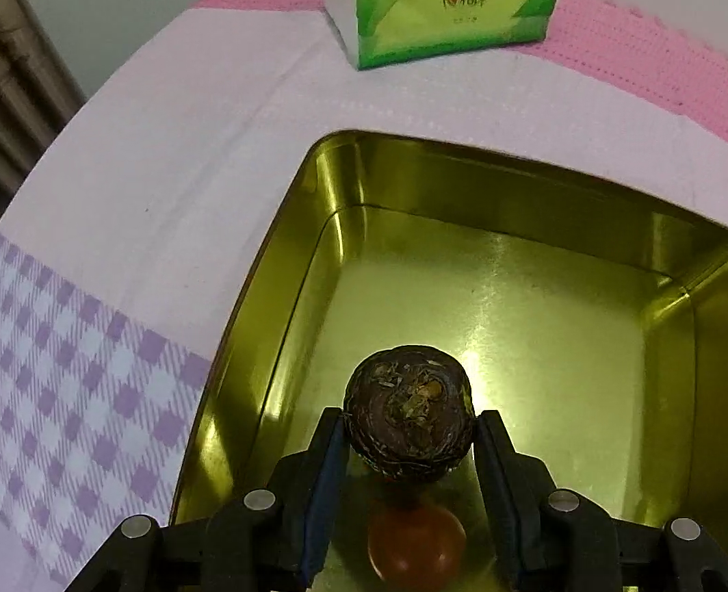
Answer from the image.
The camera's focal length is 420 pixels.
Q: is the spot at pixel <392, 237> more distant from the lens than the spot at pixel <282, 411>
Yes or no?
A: yes
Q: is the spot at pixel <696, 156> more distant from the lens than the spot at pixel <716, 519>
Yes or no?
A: yes
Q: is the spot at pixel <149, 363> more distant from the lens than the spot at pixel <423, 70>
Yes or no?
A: no
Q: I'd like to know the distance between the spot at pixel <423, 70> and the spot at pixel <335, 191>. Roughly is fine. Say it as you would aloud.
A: twelve centimetres
